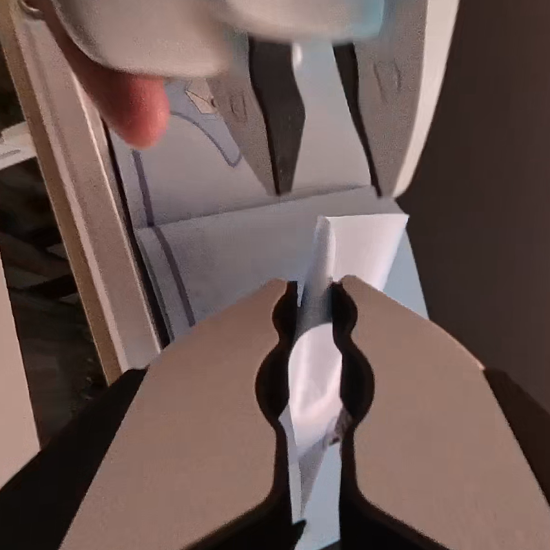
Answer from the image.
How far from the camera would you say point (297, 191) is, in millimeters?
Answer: 210 millimeters
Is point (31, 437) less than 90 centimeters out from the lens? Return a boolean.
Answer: true
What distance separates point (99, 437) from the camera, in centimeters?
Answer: 8.2 centimeters
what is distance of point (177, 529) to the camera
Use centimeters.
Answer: 6.6 centimeters
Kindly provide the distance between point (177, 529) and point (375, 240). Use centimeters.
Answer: 10.6 centimeters
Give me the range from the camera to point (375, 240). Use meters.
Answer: 0.153 meters
